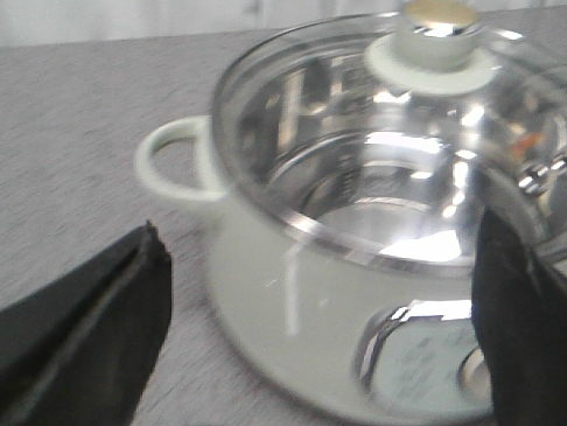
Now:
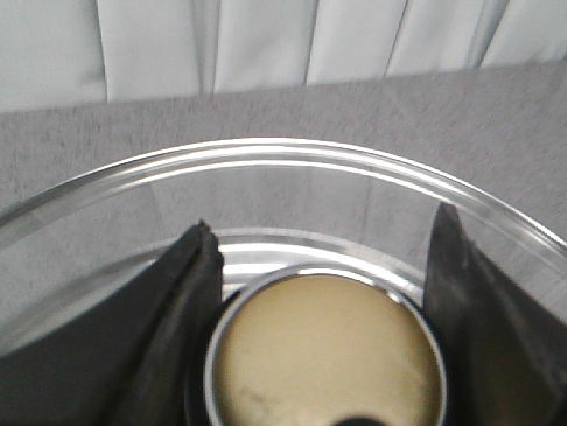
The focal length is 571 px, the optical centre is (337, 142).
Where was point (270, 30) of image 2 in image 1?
out of view
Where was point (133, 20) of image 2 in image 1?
out of view
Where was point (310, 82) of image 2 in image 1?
hidden
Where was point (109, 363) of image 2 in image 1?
on the gripper
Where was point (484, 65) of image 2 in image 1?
[547, 7]
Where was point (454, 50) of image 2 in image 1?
out of view
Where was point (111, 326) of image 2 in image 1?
on the gripper
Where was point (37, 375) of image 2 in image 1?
on the gripper
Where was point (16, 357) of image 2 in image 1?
on the gripper
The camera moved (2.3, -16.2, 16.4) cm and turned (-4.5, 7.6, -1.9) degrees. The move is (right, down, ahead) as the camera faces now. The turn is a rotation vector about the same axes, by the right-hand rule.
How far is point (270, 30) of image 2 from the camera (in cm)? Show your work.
In image 1: out of view, so can't triangulate
Depth ≈ 53.2 cm
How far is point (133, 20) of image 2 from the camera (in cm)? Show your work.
In image 1: out of view, so can't triangulate
Depth ≈ 46.5 cm
